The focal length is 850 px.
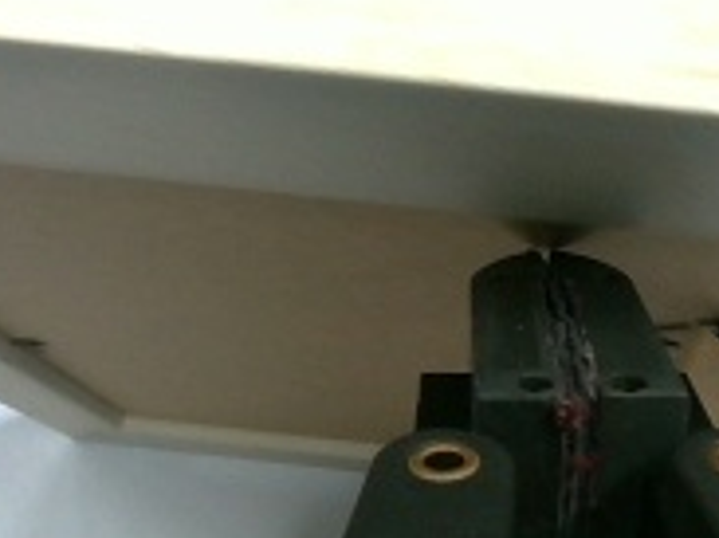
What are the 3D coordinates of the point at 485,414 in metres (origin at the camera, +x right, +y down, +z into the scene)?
(0.012, 0.014, 0.079)

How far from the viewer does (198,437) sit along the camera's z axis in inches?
9.86

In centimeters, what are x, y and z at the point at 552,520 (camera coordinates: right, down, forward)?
(1.9, 2.4, 8.0)

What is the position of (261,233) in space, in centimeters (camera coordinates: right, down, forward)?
(-1.4, -0.5, 12.9)

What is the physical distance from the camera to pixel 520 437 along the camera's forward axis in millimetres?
78

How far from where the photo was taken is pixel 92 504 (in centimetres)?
24.5

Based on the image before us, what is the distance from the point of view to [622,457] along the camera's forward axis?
0.08 m

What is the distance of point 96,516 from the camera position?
242 millimetres

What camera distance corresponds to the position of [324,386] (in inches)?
8.01

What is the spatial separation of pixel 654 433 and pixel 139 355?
0.15m

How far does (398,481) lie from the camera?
0.226 feet

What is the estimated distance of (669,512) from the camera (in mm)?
70

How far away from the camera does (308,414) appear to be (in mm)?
228
